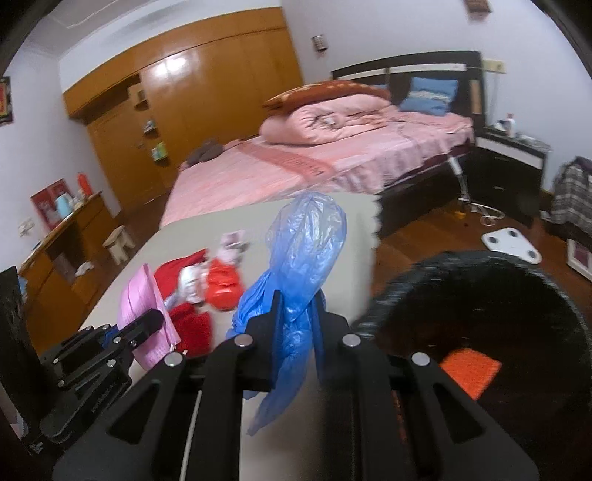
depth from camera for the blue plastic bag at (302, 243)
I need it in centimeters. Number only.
11.7
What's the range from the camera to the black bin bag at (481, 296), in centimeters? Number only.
20.9
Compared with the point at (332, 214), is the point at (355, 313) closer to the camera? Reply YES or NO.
NO
